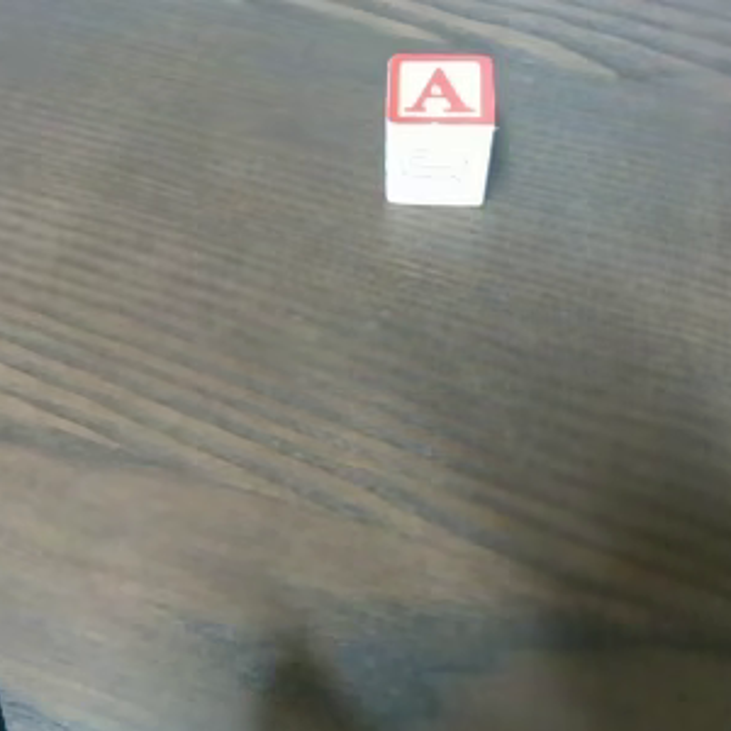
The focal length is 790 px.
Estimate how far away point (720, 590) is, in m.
0.185
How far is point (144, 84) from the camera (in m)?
0.270
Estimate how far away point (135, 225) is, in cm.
24.1
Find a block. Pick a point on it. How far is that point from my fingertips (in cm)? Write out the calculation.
Where the fingertips would meet: pixel (349, 720), depth ≈ 9.5 cm
Block: pixel (437, 84), depth ≈ 22.2 cm
Forward = object depth - fingertip depth = 22.2 - 9.5 = 12.7 cm
Right of the fingertips ≈ 2.3 cm
Down from the fingertips ≈ -13.4 cm
Straight-line distance = √(forward² + right² + down²) = √(12.7² + 2.3² + (-13.4)²) = 18.6 cm
